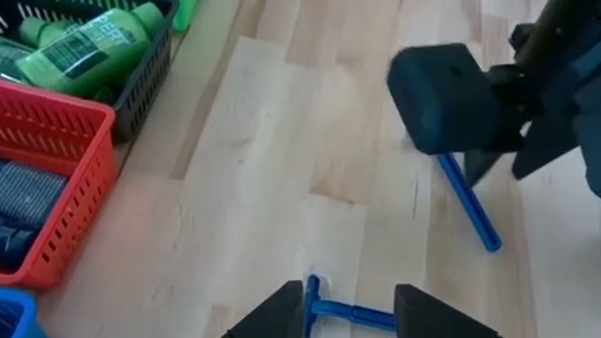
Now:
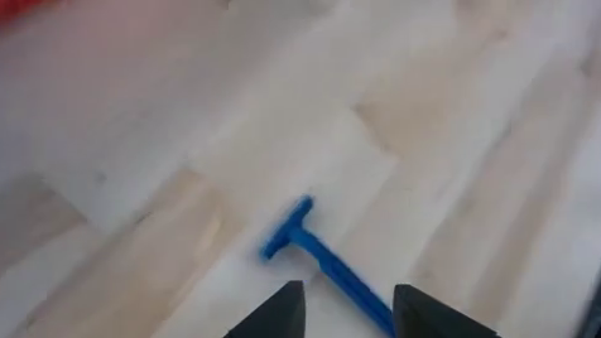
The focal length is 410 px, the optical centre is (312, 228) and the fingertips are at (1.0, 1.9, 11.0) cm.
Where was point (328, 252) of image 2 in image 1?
[349, 306]
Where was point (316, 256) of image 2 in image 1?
[343, 316]
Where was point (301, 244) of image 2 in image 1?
[325, 312]
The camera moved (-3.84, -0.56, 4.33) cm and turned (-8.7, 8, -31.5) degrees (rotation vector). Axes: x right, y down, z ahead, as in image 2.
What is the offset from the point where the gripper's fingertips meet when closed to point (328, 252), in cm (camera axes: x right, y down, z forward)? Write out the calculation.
Match in image 1: (349, 306)
Lens distortion: small
Corrected for the turn = (349, 306) rotated by (8.7, -8, 31.5) degrees = (265, 238)
Parallax in x = 265 - 328 = -63 px
Pixels from centre = 265 - 312 = -47 px
Depth = (focal length * move right - pixels from centre * move ahead) / parallax = (410 * (-3.84) - (-47) * 4.33) / (-63) = (-1574.4 - (-203.51)) / (-63) = -1370.89 / (-63) = 21.8 cm
Right of the camera = (x - centre x) * depth / focal length = (328 - 312) * 21.8 / 410 = 0.9 cm
Down from the camera = (y - centre y) * depth / focal length = (252 - 228) * 21.8 / 410 = 1.3 cm
From the fingertips = (right, down, depth) - fingertips = (0.9, 1.3, 21.8) - (1.0, 1.9, 11.0) = (-0.1, -0.6, 10.8) cm
Would the fingertips close on that exact spot? no
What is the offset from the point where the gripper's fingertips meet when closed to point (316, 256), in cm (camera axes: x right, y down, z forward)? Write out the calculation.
Match in image 1: (343, 316)
Lens distortion: small
Corrected for the turn = (343, 316) rotated by (8.7, -8, 31.5) degrees = (255, 244)
Parallax in x = 255 - 316 = -61 px
Pixels from centre = 255 - 312 = -57 px
Depth = (focal length * move right - pixels from centre * move ahead) / parallax = (410 * (-3.84) - (-57) * 4.33) / (-61) = (-1574.4 - (-246.81)) / (-61) = -1327.59 / (-61) = 21.8 cm
Right of the camera = (x - centre x) * depth / focal length = (316 - 312) * 21.8 / 410 = 0.2 cm
Down from the camera = (y - centre y) * depth / focal length = (256 - 228) * 21.8 / 410 = 1.5 cm
From the fingertips = (right, down, depth) - fingertips = (0.2, 1.5, 21.8) - (1.0, 1.9, 11.0) = (-0.8, -0.4, 10.8) cm
Would the fingertips close on that exact spot? no
